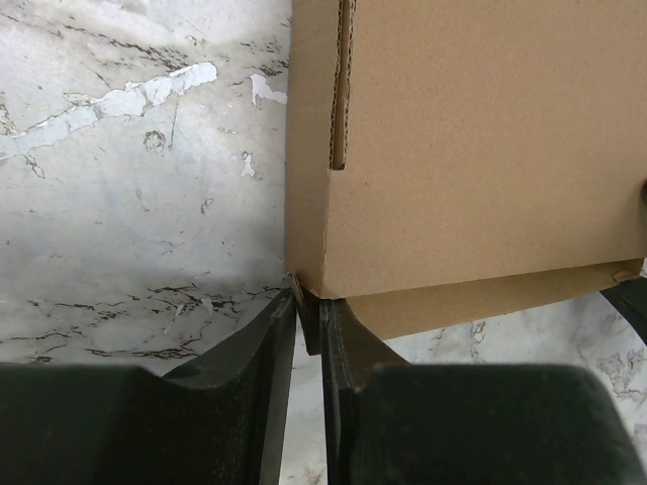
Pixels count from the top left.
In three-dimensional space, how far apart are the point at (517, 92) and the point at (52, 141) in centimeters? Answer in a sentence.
As the crow flies, the point at (517, 92) to the point at (52, 141) is 14.8 centimetres.
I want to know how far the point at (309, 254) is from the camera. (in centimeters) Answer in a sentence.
Seen from the camera, the point at (309, 254) lies at a depth of 12.9 centimetres.
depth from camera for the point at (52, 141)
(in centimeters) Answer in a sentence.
The distance between the lens and the point at (52, 141) is 10.9 centimetres.
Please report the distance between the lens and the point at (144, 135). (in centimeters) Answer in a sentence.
The distance between the lens and the point at (144, 135) is 11.9 centimetres.
